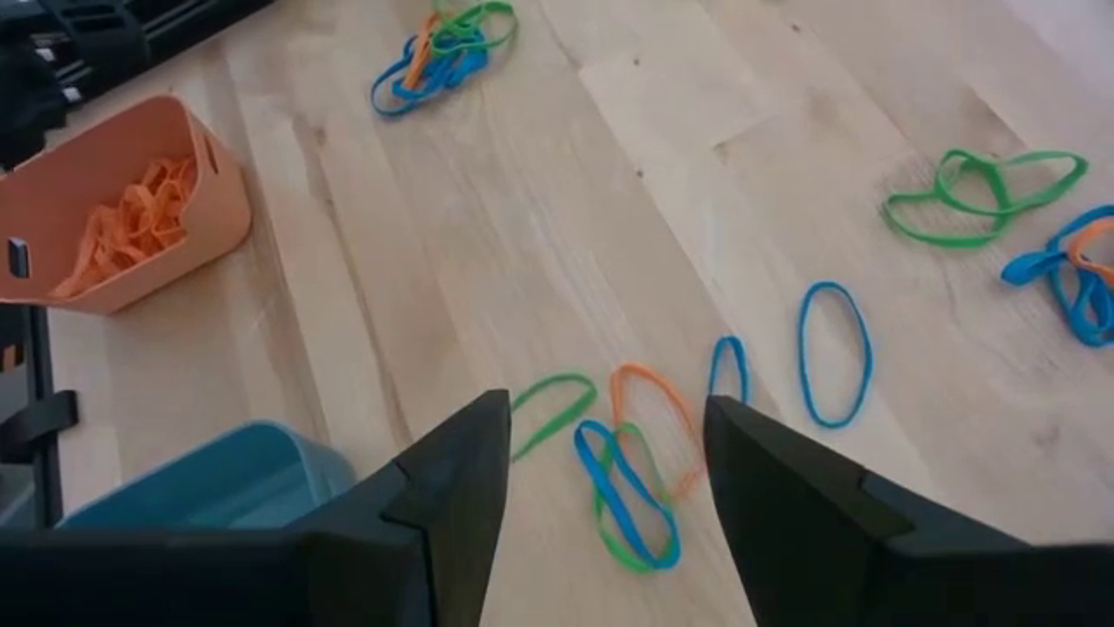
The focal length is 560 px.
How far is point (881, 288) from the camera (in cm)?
29.4
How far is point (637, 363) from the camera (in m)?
0.308
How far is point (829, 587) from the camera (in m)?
0.066
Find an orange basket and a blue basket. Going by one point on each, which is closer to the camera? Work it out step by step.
Orange basket: at (75, 180), depth ≈ 38.9 cm
Blue basket: at (249, 481), depth ≈ 31.9 cm
Compare the depths: 31.9 < 38.9
Answer: blue basket
